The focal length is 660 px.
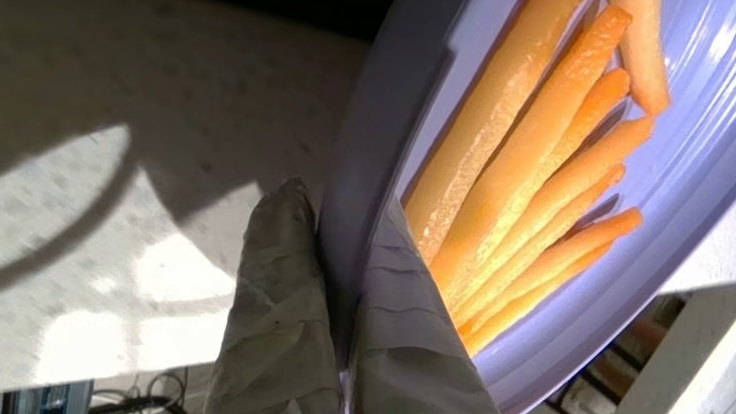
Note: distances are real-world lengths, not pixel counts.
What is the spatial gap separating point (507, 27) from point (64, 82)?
89mm

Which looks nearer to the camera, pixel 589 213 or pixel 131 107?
pixel 131 107

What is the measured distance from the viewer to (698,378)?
61.6cm

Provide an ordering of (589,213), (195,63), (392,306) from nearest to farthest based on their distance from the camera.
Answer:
1. (392,306)
2. (195,63)
3. (589,213)

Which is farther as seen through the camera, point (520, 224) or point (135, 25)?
point (520, 224)

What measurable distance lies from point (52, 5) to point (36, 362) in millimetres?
83

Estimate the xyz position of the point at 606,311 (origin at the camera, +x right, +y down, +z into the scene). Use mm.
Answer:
(85, 38, 254)

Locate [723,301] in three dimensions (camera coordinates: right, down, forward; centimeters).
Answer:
(28.3, 7.8, 58.0)

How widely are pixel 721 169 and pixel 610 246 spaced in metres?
0.05

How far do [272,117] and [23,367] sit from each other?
3.28 inches

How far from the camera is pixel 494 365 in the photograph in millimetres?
237

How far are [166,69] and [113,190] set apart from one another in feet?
0.09

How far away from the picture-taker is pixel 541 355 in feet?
0.82

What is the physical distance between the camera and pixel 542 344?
9.81 inches

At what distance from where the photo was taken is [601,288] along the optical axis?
0.820 ft

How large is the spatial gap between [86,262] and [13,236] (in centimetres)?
1.9

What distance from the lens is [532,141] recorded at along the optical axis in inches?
6.41

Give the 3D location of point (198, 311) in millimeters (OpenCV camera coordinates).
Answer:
(-45, 28, 172)

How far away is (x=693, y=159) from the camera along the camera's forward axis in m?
0.24

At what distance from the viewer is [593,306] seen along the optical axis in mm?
253

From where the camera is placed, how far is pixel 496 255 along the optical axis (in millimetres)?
180

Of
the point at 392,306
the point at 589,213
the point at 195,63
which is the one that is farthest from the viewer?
the point at 589,213

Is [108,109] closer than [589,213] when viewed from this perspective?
Yes
